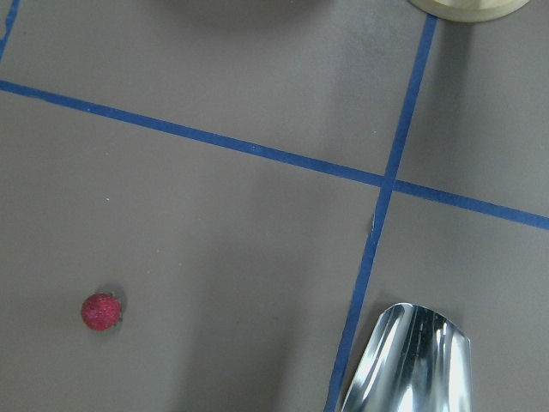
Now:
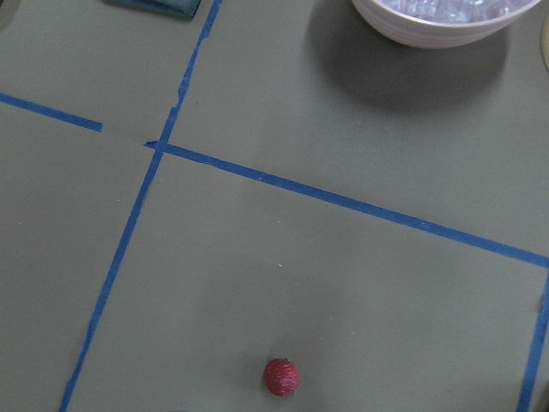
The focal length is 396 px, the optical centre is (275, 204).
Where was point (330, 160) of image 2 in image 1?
[161, 86]
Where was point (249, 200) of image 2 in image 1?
[76, 133]
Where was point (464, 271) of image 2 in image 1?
[294, 195]
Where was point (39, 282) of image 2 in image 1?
out of view
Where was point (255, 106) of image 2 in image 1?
[84, 34]
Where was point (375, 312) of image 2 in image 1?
[203, 242]
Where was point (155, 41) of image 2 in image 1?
out of view
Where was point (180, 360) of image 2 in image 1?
[6, 301]
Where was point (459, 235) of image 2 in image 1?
[290, 158]
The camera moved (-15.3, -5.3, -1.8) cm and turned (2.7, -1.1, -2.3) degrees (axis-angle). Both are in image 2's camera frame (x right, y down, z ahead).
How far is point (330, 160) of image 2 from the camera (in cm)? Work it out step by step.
Match in image 1: (161, 86)
Lens distortion: small
Corrected for the turn = (161, 86) rotated by (-2.7, 1.1, 2.3) degrees = (175, 102)
Shift in x = 175 − 330 = -155 px
Pixels from centre = 175 − 275 = -100 px
Depth = (focal length × move right − pixels from centre × move ahead) ÷ shift = (396 × (-15.3) − (-100) × (-1.8)) ÷ (-155) = (-6058.8 − 180) ÷ (-155) = -6238.8 ÷ (-155) = 40.3 cm
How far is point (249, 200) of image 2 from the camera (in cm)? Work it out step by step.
Match in image 1: (76, 133)
Lens distortion: small
Corrected for the turn = (76, 133) rotated by (-2.7, 1.1, 2.3) degrees = (89, 145)
Shift in x = 89 − 249 = -160 px
Pixels from centre = 89 − 275 = -186 px
Depth = (focal length × move right − pixels from centre × move ahead) ÷ shift = (396 × (-15.3) − (-186) × (-1.8)) ÷ (-160) = (-6058.8 − 334.8) ÷ (-160) = -6393.6 ÷ (-160) = 40.0 cm
